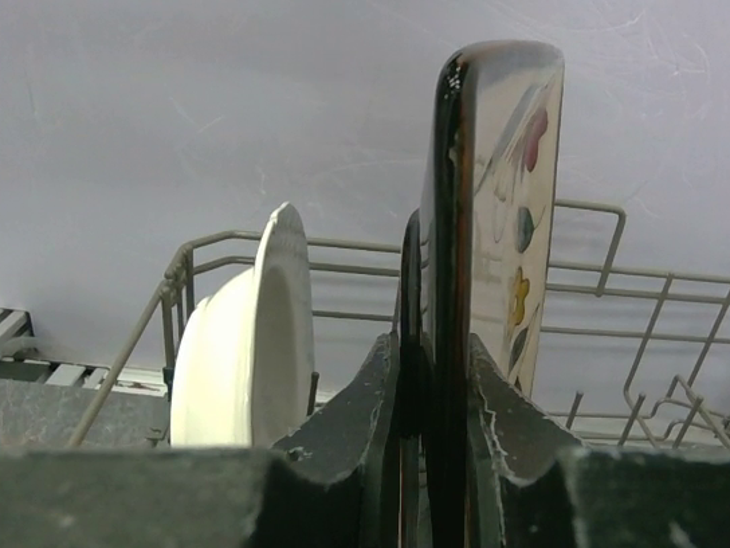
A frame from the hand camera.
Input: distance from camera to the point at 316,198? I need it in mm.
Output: 484
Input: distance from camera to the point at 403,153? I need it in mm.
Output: 459
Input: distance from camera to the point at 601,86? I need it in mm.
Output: 416
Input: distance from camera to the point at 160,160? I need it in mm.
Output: 485
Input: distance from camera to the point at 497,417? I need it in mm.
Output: 87
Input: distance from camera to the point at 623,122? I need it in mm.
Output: 426
